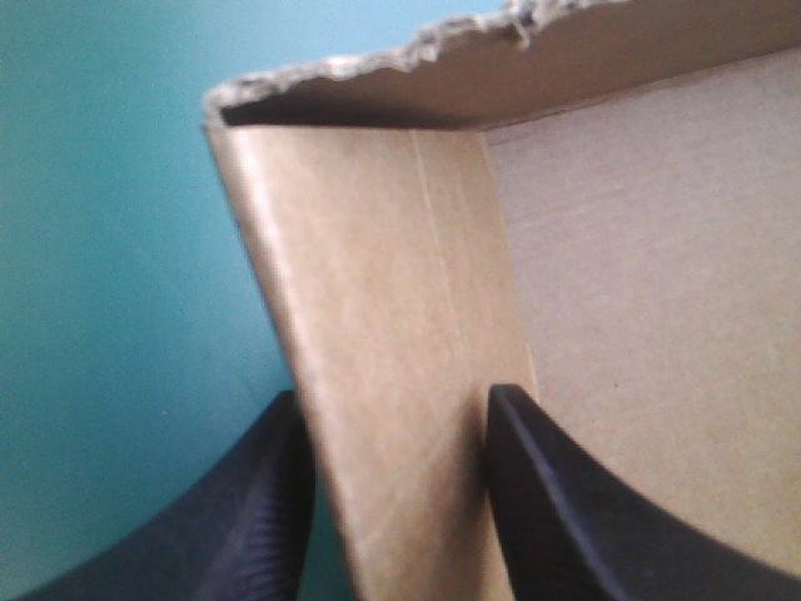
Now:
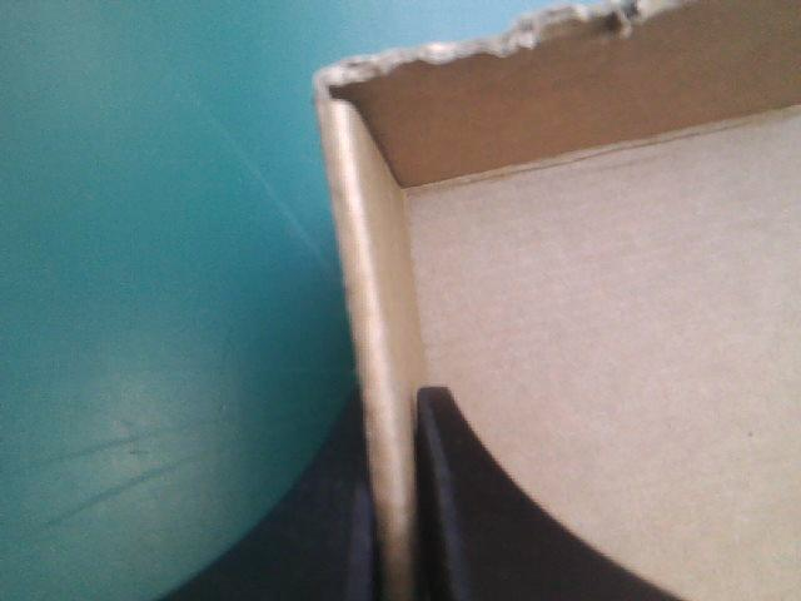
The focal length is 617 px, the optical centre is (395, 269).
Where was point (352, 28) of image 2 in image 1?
[229, 224]
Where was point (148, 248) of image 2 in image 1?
[85, 356]
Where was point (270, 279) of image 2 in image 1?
[170, 374]
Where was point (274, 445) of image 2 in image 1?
[166, 488]
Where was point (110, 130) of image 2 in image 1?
[67, 282]
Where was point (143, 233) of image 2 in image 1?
[82, 346]
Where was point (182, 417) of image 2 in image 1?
[99, 472]
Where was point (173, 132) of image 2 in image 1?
[110, 282]
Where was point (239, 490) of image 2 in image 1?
[139, 523]
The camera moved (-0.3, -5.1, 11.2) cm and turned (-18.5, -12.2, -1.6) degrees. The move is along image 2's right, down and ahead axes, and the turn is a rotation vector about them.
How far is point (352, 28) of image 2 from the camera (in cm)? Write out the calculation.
In image 1: (229, 224)
Lens distortion: small
Without the rotation = (229, 224) rotated by (18.5, 12.2, 1.6) degrees = (362, 13)
Parallax in y = 13 - 28 = -15 px
Pixels from centre = 13 - 269 = -256 px
Depth = (focal length × move down - pixels from centre × move ahead) / parallax = (617 × (-5.1) - (-256) × 11.2) / (-15) = (-3146.7 - (-2867.2)) / (-15) = -279.5 / (-15) = 18.6 cm
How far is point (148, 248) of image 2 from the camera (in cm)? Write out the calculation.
In image 1: (85, 356)
Lens distortion: small
Without the rotation = (85, 356) rotated by (18.5, 12.2, 1.6) degrees = (235, 149)
Parallax in y = 149 - 248 = -99 px
Pixels from centre = 149 - 269 = -120 px
Depth = (focal length × move down - pixels from centre × move ahead) / parallax = (617 × (-5.1) - (-120) × 11.2) / (-99) = (-3146.7 - (-1344)) / (-99) = -1802.7 / (-99) = 18.2 cm
